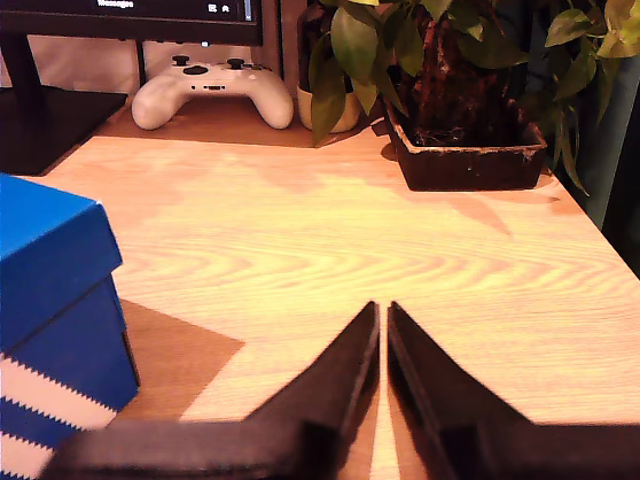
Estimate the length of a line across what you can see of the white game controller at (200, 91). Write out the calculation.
Actual size ≈ 14.8 cm
Edge pixels: (138, 92), (287, 91)
Apparent size = √((287 - 138)² + (92 - 91)²) = 149 px
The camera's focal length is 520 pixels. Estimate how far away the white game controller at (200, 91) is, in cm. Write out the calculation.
Distance from the camera = focal length × actual size / apparent size = 520 × 14.8 / 149 = 51.7 cm
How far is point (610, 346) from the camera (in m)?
0.31
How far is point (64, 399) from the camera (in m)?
0.22
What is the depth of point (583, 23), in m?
0.37
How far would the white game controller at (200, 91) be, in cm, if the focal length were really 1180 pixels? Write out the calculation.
Distance from the camera = focal length × actual size / apparent size = 1180 × 14.8 / 149 = 117.2 cm
